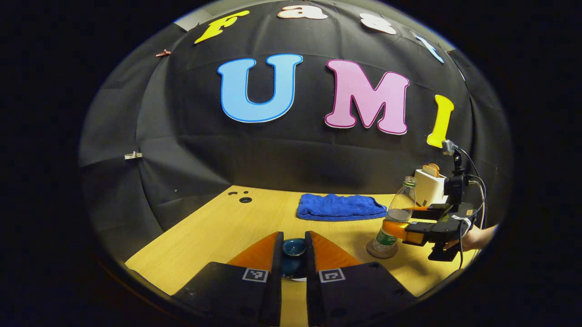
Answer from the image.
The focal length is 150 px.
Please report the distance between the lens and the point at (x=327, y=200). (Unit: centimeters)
57.7 centimeters
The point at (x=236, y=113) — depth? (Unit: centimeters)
50.3 centimeters
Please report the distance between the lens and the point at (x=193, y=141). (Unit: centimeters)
58.4 centimeters
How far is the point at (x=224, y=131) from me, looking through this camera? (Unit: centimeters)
55.7 centimeters
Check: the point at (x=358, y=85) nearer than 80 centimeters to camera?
yes
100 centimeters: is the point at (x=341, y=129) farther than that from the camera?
no
